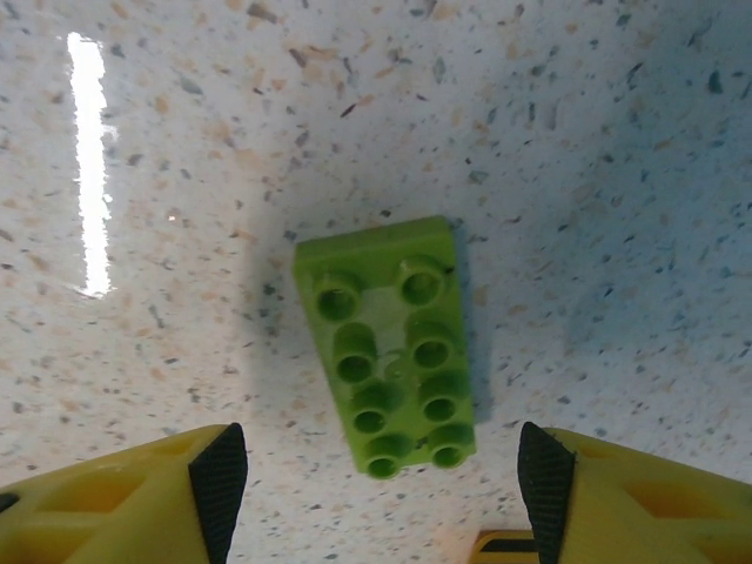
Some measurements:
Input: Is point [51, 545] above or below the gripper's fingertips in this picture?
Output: below
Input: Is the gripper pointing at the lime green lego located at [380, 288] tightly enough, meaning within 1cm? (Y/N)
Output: N
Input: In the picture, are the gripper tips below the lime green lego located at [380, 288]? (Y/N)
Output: Y
